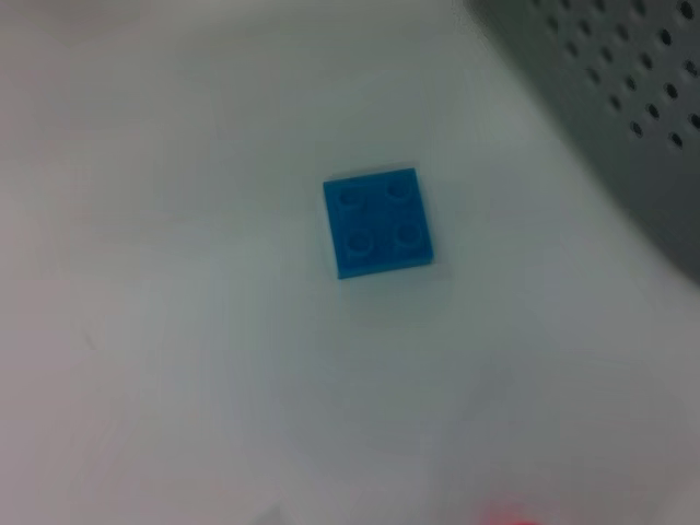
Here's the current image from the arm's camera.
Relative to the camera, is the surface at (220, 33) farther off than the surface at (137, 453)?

Yes

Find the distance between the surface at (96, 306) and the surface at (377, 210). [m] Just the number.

0.095

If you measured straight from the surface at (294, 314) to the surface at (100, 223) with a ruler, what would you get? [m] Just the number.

0.071

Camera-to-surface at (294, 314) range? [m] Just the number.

0.213

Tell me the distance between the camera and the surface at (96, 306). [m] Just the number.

0.211

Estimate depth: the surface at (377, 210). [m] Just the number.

0.217

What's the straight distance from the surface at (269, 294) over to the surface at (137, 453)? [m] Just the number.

0.061

